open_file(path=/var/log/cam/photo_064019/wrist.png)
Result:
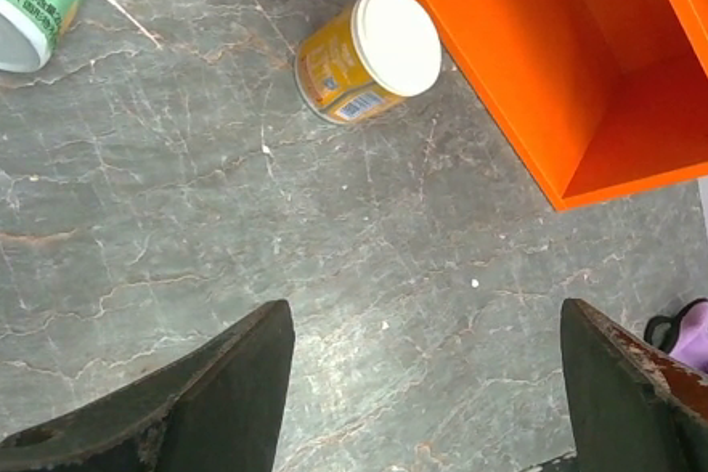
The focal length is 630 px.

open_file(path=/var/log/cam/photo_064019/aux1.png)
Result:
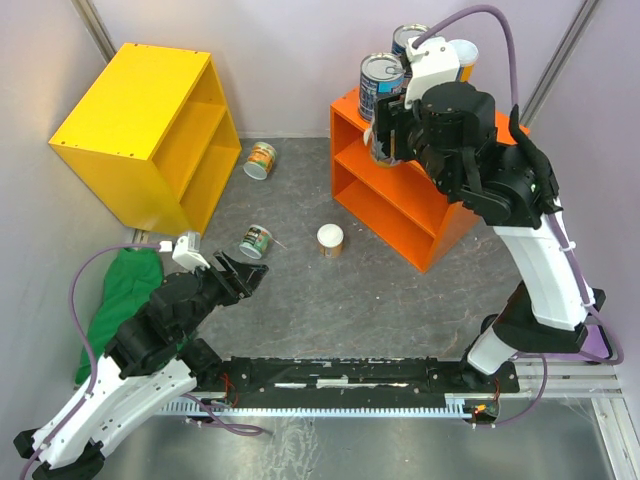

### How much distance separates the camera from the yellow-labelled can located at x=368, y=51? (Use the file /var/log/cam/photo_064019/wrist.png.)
approximately 360mm

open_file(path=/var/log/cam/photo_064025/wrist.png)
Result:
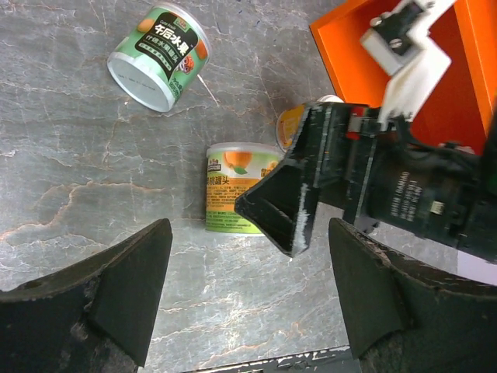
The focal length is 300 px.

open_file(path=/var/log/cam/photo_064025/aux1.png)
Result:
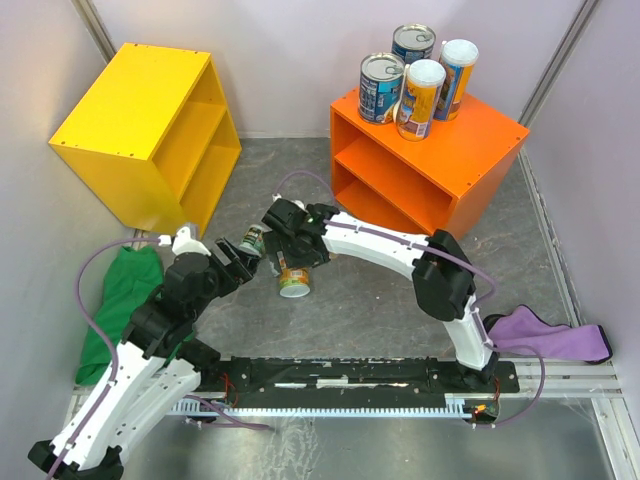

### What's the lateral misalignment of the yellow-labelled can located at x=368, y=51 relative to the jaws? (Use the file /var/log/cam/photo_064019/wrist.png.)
left by 33mm

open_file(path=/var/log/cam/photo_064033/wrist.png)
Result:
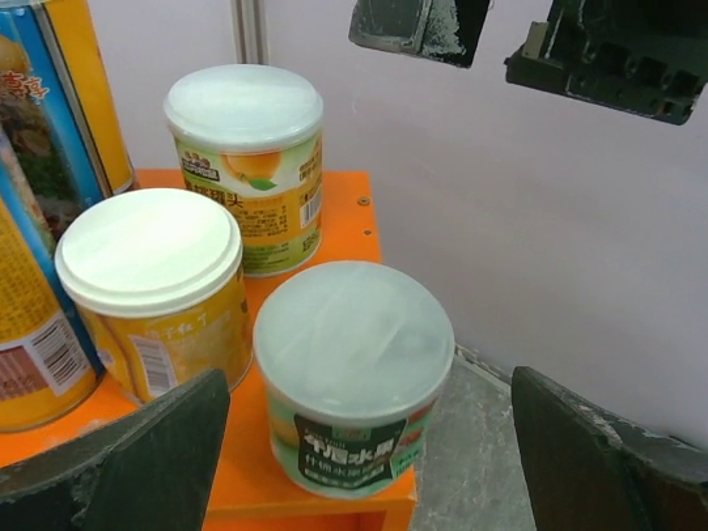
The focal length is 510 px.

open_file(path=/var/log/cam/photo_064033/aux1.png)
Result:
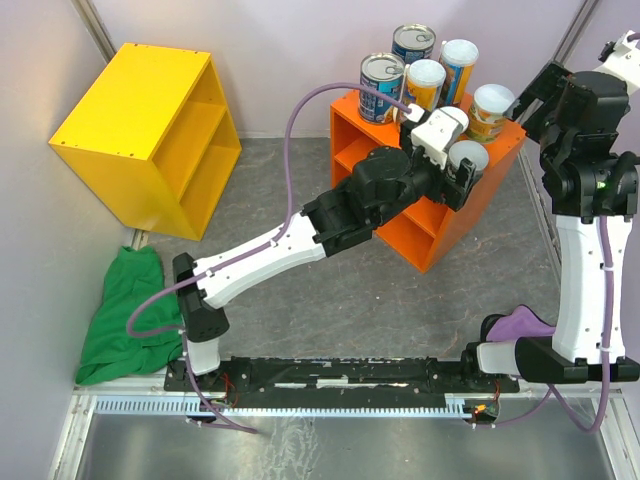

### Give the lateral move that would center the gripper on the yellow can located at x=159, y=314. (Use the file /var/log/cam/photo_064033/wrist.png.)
left by 72mm

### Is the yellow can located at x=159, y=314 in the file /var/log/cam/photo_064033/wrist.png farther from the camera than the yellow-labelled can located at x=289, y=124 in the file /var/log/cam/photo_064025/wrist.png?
nope

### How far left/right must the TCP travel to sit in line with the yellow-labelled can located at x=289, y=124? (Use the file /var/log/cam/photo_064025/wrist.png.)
right by 49mm

